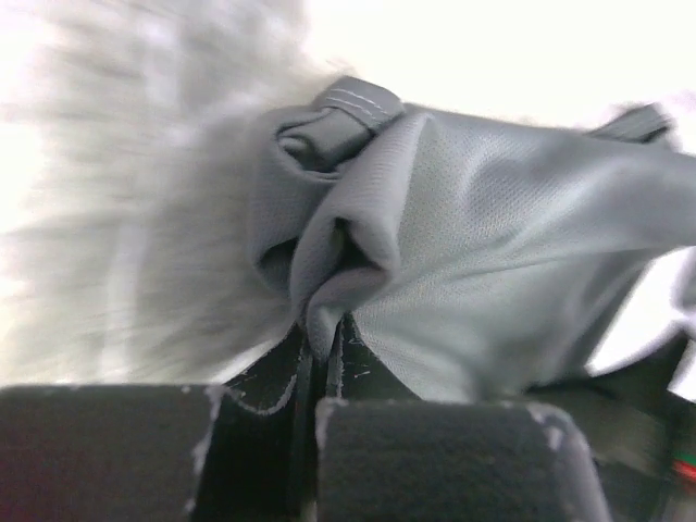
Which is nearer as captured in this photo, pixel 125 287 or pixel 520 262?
pixel 125 287

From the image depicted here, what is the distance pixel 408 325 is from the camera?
0.575ft

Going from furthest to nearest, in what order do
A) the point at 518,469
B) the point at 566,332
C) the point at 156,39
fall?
the point at 566,332
the point at 156,39
the point at 518,469

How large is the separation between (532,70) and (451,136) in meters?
0.046

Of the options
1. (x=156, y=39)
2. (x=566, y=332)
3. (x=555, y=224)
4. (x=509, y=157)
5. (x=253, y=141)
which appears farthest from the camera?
(x=566, y=332)

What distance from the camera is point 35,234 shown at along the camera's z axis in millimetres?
94

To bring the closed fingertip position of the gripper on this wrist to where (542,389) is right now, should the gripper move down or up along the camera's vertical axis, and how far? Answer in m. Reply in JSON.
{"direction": "down", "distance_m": 0.050}

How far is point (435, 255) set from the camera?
0.506ft

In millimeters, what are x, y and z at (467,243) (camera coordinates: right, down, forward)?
(44, -8, 156)

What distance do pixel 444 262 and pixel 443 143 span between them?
0.046m

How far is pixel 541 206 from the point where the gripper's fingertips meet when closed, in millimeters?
90

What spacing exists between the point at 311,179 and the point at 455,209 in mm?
57

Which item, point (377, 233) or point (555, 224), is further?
point (555, 224)

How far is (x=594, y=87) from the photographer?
0.177 m

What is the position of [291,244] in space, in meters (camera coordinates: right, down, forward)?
(-0.016, -0.006, 0.125)

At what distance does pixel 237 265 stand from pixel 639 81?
199 mm

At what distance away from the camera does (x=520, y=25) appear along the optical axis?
0.457ft

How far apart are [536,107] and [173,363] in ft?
0.526

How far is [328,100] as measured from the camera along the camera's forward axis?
11.4cm

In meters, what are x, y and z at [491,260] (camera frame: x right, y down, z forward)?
(0.058, -0.001, 0.172)

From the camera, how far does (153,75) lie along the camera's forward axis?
0.299 ft

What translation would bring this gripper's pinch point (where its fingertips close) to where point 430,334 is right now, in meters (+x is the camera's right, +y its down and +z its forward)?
(0.042, 0.013, 0.034)

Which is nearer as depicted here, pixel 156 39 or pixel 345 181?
pixel 156 39

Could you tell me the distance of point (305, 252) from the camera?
0.116 meters

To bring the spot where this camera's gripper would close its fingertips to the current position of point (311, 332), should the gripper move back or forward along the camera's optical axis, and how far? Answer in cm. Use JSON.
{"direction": "back", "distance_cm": 3.5}

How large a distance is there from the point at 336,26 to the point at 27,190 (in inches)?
3.19

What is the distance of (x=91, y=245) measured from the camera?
4.00 inches
